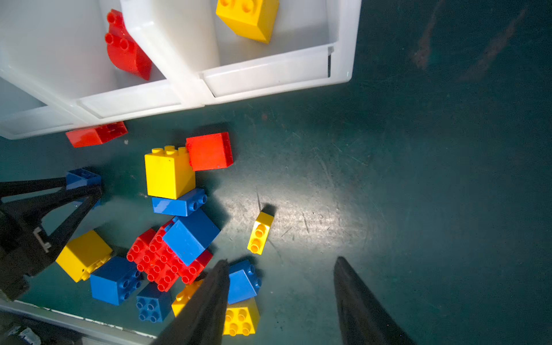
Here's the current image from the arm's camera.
(1) which direction does the blue cube at pixel (244, 281) need to be dragged to reach the blue brick at pixel (116, 279), right or left?
Solution: Left
(2) Looking at this photo, which direction (right or left) should the gripper shift to avoid the yellow brick at pixel (87, 252)?
Solution: Right
(3) Would a 7 centimeters forward shift leave the gripper's fingertips short of the yellow brick at pixel (87, 252)?
Solution: Yes
